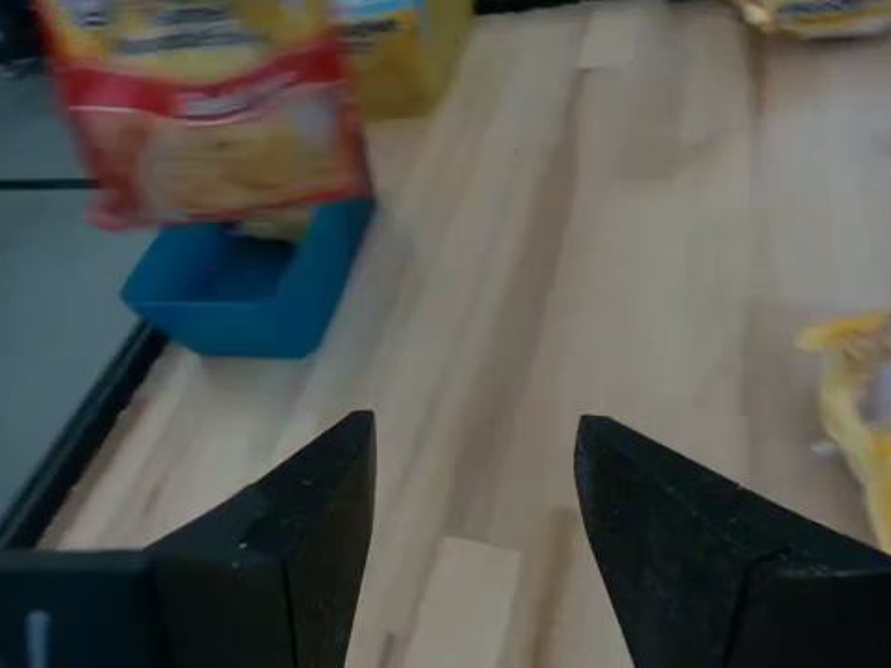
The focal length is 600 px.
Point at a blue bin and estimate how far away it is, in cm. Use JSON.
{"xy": [232, 316], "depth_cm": 36.9}
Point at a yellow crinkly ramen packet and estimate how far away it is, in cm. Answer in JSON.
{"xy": [205, 84], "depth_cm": 29.9}
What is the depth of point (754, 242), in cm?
36.0
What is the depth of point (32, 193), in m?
2.507
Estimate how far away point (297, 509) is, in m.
0.069
